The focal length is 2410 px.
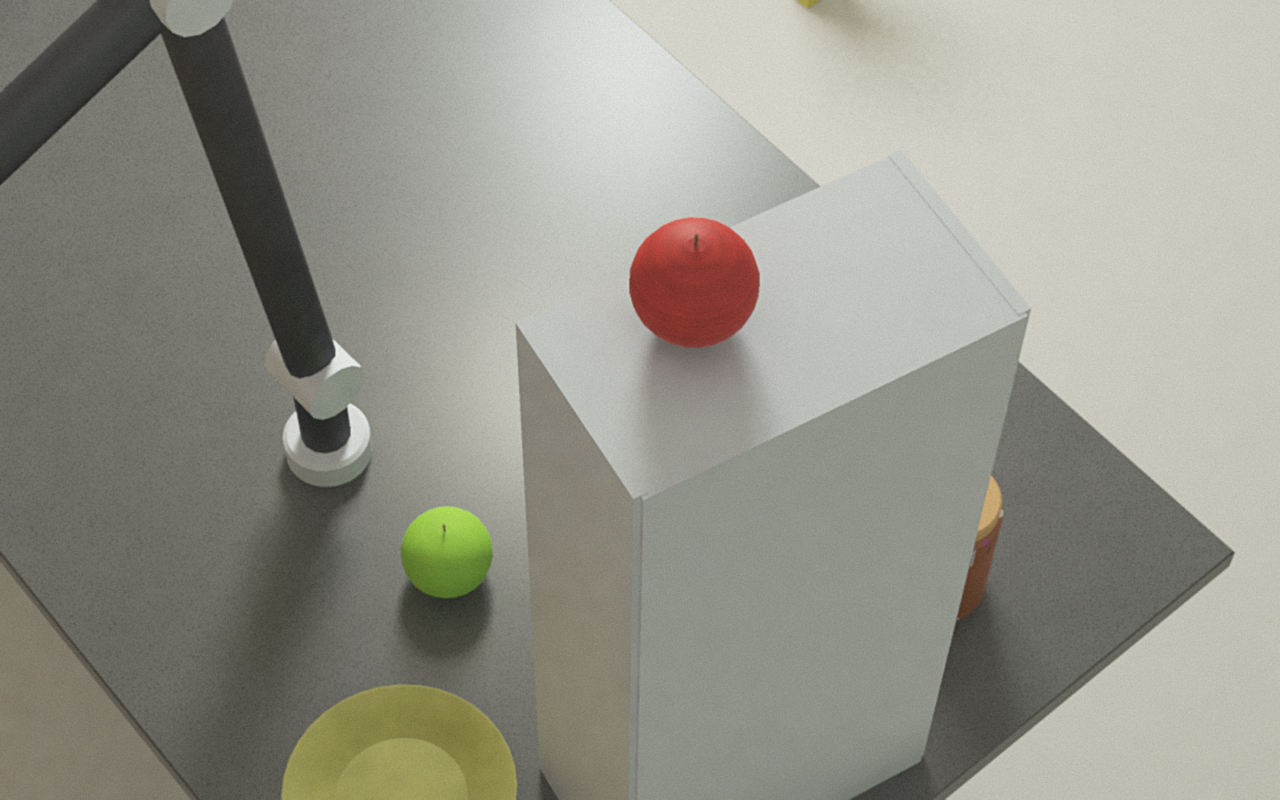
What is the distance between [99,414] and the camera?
2308 mm

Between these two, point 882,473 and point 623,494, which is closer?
point 623,494

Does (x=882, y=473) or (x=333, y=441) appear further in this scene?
(x=333, y=441)

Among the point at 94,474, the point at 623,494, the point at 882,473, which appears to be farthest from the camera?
the point at 94,474

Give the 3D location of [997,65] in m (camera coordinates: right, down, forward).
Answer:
(0.558, -0.522, 3.769)

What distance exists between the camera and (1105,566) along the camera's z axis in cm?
222.5

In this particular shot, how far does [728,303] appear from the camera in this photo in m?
1.500

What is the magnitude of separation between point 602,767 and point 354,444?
0.504 m

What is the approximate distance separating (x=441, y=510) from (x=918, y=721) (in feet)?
1.534

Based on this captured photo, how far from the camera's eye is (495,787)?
2077 mm

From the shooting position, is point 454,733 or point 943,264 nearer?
point 943,264

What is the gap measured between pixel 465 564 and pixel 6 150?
624 millimetres

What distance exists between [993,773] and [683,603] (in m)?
1.556

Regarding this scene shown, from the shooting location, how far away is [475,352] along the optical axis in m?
2.354

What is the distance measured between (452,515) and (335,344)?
0.186 metres

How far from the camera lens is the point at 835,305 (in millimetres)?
1572

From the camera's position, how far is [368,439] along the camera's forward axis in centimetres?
225.8

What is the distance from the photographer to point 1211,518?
130.06 inches

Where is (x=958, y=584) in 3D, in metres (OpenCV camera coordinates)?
(0.244, 0.142, 1.852)

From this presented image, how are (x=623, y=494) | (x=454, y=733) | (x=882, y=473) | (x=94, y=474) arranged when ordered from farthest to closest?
(x=94, y=474), (x=454, y=733), (x=882, y=473), (x=623, y=494)

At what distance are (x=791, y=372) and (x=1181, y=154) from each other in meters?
2.277

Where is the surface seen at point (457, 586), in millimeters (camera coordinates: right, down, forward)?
(-163, 166, 2154)

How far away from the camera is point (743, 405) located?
1.527 m
